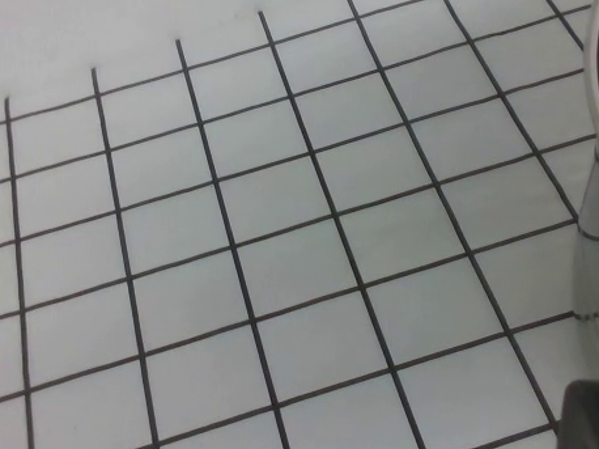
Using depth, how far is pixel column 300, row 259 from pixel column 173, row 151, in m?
0.103 metres

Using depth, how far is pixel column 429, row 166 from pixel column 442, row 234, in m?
0.043 metres

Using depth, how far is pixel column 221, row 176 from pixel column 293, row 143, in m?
0.042 metres

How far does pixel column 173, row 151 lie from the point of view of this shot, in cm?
42.4 centimetres

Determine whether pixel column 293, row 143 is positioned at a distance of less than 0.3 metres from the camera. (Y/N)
N

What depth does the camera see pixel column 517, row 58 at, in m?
0.432 metres

